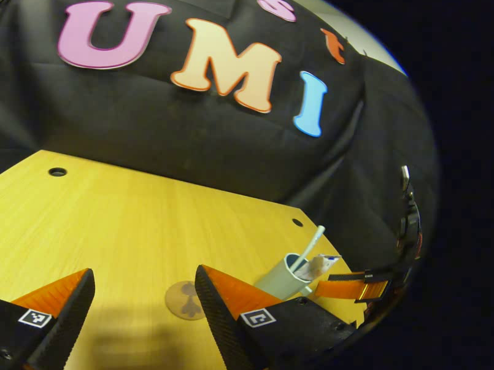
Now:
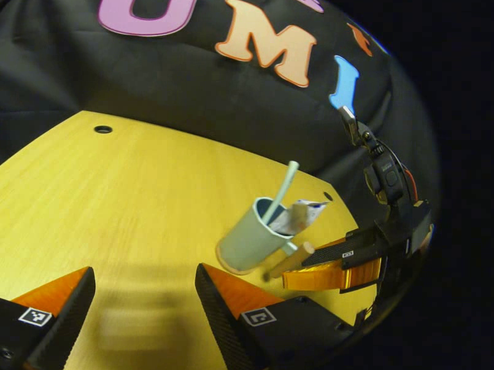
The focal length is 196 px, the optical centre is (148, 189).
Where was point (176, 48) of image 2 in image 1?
[132, 81]
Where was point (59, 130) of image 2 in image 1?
[15, 169]
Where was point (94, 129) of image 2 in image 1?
[49, 171]
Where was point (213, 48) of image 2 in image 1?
[169, 79]
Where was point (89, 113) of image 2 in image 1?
[46, 153]
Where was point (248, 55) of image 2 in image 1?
[205, 84]
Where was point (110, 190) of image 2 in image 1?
[54, 236]
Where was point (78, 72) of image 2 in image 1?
[36, 108]
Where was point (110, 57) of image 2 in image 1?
[67, 93]
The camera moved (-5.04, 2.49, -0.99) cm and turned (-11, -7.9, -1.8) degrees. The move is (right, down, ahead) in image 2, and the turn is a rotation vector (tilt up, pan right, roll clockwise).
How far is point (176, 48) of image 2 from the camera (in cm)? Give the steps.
Match in image 1: (132, 81)
Lens distortion: too large to triangulate
Depth by eye ≈ 39.7 cm
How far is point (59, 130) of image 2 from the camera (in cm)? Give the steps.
Match in image 1: (15, 169)
Lens distortion: too large to triangulate
Depth by eye ≈ 47.5 cm
